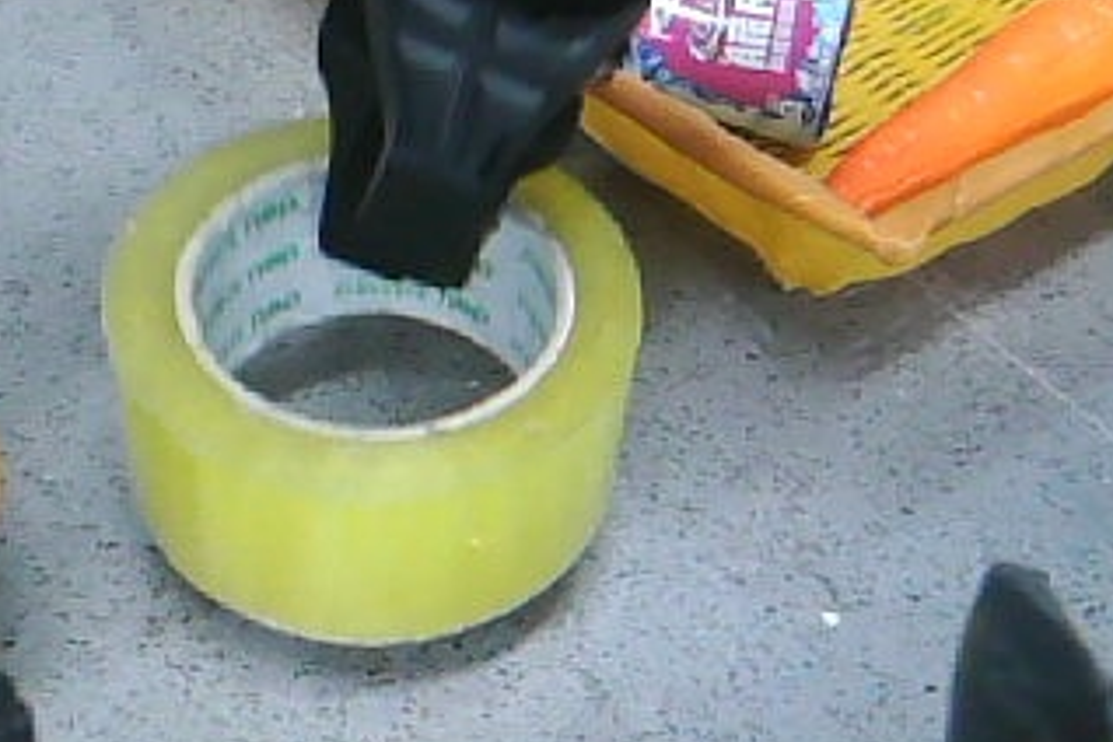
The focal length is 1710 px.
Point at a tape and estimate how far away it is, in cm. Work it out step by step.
Location: (372, 439)
Opposite edges: (106, 339), (621, 442)
Size in the image = √((621 − 106)² + (442 − 339)²) = 525 px
Real size ≈ 11.1 cm
Depth = focal length × real size / size in the image = 1710 × 11.1 / 525 = 36.2 cm
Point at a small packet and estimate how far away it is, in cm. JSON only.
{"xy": [740, 36], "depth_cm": 48.7}
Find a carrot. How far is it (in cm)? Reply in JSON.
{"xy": [1002, 99], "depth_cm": 49.2}
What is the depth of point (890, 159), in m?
0.475
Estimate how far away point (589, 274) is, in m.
0.378
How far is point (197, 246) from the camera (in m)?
0.375
